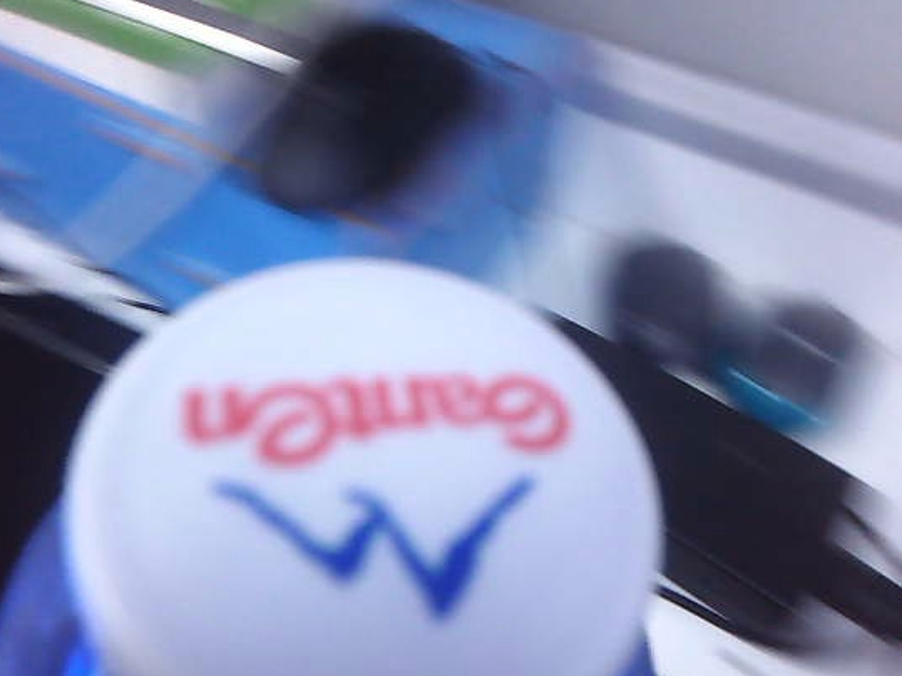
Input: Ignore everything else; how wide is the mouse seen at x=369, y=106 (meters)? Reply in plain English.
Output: Around 0.060 m, I'd say.
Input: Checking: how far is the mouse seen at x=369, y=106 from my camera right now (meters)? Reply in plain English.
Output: The mouse seen at x=369, y=106 sits about 0.287 m away.
